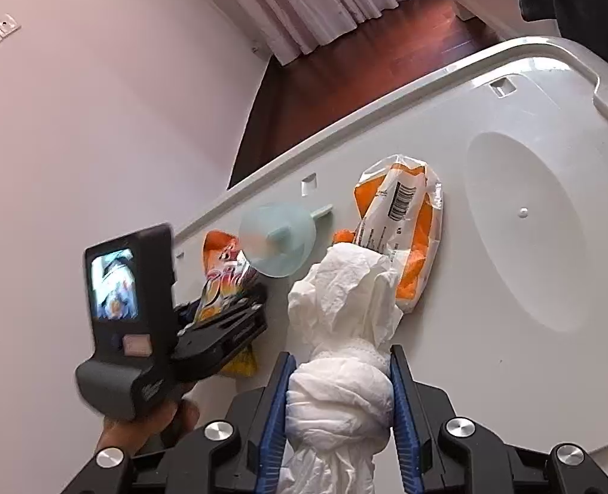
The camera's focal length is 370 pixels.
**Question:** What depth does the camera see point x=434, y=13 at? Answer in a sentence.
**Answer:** The camera's distance to point x=434, y=13 comes out to 52.5 inches.

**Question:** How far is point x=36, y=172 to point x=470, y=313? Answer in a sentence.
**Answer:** The actual distance between point x=36, y=172 and point x=470, y=313 is close to 33.6 inches.

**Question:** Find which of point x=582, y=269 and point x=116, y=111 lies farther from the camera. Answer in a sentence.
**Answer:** Comparing point x=116, y=111 and point x=582, y=269, the more distant object is point x=116, y=111.

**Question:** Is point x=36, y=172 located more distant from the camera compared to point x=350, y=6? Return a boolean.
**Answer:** false

